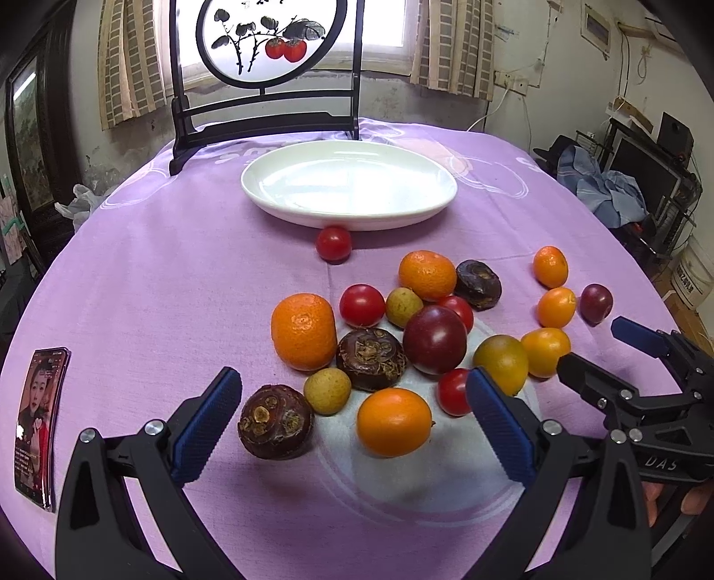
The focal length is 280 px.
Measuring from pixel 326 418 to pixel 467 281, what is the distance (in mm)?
143

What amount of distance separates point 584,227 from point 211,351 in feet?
1.722

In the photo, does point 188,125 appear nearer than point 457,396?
No

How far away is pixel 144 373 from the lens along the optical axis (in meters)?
0.150

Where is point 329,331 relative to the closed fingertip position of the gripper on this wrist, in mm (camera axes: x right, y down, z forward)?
(-13, -14, 21)

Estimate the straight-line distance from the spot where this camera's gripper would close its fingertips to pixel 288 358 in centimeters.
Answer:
4.0

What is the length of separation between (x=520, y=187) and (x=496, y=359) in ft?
1.227

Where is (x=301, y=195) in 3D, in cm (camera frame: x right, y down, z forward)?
(-6.0, -11.7, 30.7)

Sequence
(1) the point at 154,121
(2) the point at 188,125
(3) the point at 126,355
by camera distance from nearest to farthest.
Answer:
(3) the point at 126,355
(2) the point at 188,125
(1) the point at 154,121

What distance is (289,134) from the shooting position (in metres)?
0.487

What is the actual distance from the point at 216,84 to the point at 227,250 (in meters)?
1.039

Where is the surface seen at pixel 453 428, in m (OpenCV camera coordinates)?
(0.060, 0.081, 0.143)

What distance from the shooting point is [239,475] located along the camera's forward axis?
4.65 inches

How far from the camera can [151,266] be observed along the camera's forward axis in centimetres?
22.2

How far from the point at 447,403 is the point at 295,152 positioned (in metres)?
0.376

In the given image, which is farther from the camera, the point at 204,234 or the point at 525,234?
the point at 525,234

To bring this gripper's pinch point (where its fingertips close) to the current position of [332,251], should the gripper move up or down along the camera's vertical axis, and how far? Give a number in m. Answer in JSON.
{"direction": "up", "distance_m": 0.070}

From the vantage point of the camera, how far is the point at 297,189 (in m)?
0.317

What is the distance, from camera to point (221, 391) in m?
0.090

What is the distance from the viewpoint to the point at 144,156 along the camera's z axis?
876 millimetres

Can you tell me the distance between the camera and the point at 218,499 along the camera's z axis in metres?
0.106

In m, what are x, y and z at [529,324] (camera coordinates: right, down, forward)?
(0.151, 0.026, 0.199)

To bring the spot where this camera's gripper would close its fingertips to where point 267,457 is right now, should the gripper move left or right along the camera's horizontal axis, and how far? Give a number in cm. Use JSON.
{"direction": "left", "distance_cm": 4.3}

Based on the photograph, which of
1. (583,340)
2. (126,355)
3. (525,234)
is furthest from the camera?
(525,234)

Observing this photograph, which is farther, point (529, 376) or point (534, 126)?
point (534, 126)

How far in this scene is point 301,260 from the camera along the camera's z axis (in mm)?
236

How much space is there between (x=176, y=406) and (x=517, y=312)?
0.890 feet
